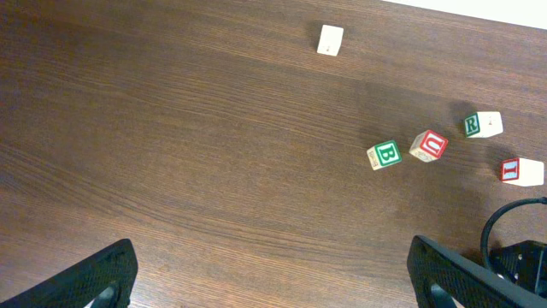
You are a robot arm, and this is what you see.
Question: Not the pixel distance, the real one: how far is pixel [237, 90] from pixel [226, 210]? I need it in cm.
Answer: about 17.8 cm

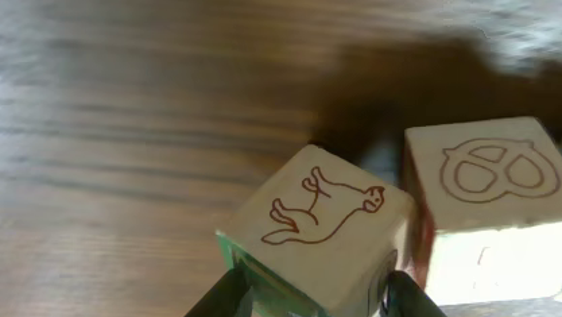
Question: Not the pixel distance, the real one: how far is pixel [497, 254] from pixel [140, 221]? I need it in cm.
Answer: about 9.2 cm

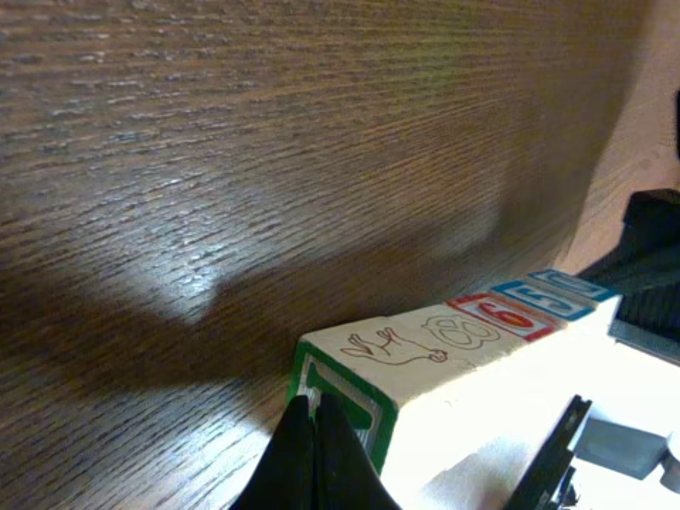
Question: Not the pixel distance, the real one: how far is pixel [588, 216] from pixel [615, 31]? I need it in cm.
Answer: about 11.6 cm

